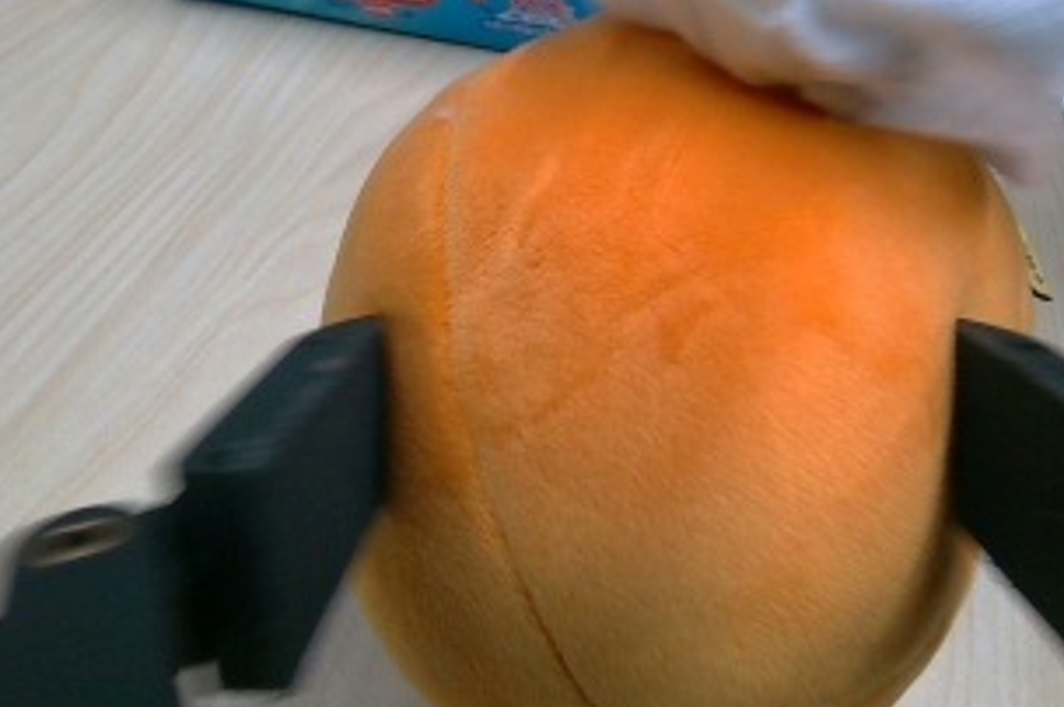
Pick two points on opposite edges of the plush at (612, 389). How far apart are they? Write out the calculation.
Physical size ≈ 6.4 cm
Endpoints: (386, 337), (941, 467)
Apparent size = √((941 − 386)² + (467 − 337)²) = 570 px
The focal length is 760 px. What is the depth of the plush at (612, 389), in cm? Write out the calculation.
Distance = focal length × physical size ÷ apparent size = 760 × 6.4 ÷ 570 = 8.5 cm
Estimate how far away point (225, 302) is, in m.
0.216
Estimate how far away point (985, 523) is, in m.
0.084
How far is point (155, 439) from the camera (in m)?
0.186
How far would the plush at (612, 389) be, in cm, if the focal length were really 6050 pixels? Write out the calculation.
Distance = focal length × physical size ÷ apparent size = 6050 × 6.4 ÷ 570 = 67.9 cm
